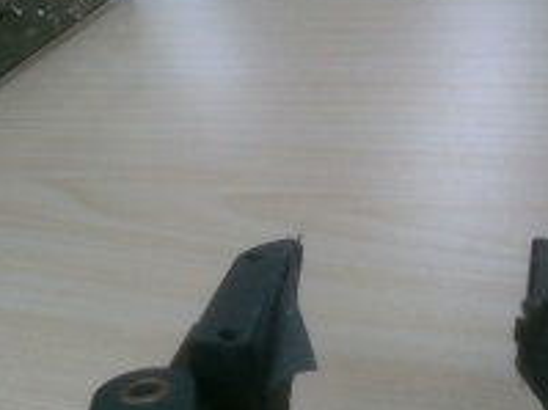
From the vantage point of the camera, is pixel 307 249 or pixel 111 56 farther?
pixel 111 56

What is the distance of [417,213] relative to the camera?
0.205 meters

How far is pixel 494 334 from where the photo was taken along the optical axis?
0.156 meters

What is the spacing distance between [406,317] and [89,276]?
0.111 m

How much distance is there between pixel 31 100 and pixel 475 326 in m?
0.281

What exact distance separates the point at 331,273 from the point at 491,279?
50mm

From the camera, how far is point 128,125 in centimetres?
30.1

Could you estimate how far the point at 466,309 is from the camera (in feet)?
0.544

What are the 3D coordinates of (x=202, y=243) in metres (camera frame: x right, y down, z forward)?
(-0.024, 0.014, 0.217)

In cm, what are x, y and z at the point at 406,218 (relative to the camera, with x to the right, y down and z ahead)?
(4.6, 0.5, 20.5)

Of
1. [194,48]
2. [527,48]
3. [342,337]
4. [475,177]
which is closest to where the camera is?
[342,337]

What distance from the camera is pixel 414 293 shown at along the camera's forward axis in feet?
0.576

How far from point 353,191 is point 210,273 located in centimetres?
6.2

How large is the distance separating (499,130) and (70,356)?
0.585 ft

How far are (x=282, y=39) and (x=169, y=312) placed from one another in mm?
211

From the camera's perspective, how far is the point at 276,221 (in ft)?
0.714

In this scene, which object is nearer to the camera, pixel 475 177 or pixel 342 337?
pixel 342 337

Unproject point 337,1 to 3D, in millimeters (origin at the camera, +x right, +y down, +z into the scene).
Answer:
(42, -131, 394)

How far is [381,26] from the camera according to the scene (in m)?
0.347

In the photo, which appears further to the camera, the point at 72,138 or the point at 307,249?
the point at 72,138

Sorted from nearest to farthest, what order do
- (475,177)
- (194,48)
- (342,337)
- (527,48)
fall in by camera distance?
1. (342,337)
2. (475,177)
3. (527,48)
4. (194,48)

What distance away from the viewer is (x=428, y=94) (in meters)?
0.272

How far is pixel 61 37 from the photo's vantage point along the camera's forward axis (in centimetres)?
42.6
